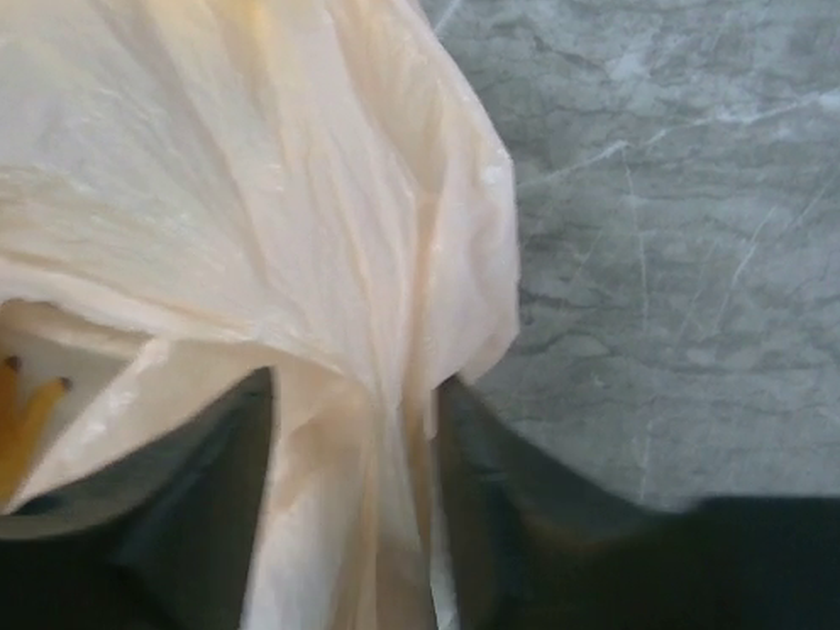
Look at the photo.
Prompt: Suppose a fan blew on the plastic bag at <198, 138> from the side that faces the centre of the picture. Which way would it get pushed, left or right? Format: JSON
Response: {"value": "left"}

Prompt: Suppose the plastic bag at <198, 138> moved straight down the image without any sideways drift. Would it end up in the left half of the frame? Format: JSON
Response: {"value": "yes"}

